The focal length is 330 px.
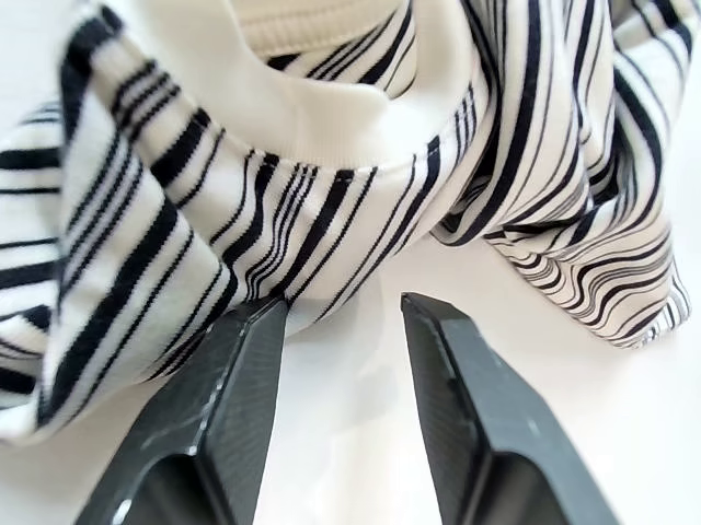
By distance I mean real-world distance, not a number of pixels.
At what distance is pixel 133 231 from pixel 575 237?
0.474 feet

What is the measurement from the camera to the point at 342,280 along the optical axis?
98mm

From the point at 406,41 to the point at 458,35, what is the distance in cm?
1.2

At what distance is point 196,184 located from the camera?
6.8 cm

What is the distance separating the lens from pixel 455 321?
0.07 m

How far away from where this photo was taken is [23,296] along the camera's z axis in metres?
0.06

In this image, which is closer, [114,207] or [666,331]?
[114,207]

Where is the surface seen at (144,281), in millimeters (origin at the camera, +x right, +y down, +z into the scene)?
(-40, 0, 65)

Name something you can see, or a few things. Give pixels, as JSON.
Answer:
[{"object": "hem", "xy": [662, 324]}]

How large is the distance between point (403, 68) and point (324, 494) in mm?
121

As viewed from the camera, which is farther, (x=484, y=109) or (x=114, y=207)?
(x=484, y=109)

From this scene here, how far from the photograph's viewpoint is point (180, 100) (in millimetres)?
60

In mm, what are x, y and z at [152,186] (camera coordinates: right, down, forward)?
(-36, -17, 61)

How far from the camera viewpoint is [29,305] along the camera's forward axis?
0.195 feet

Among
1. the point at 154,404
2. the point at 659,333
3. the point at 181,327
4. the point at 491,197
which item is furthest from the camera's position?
the point at 659,333

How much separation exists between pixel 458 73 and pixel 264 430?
9.6 centimetres

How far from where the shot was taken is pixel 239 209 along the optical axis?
75 millimetres

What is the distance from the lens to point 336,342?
0.11 meters
